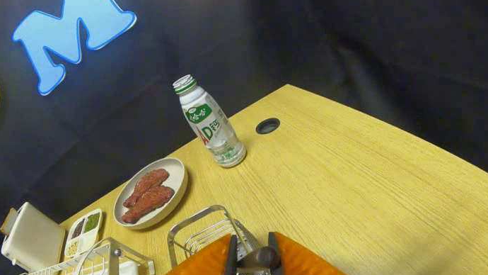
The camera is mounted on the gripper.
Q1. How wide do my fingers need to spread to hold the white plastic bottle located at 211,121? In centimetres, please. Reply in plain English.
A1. The estimated width of the white plastic bottle located at 211,121 is 5.9 centimetres.

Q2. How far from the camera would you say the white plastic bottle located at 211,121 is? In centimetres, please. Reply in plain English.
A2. In this image, the depth of the white plastic bottle located at 211,121 is roughly 36.4 centimetres.

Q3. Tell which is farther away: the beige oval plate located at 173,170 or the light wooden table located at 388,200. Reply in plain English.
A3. In this photo, of the beige oval plate located at 173,170 and the light wooden table located at 388,200, the more distant one is the beige oval plate.

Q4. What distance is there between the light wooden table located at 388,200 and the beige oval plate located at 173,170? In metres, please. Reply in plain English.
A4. The actual distance between the light wooden table located at 388,200 and the beige oval plate located at 173,170 is close to 0.416 metres.

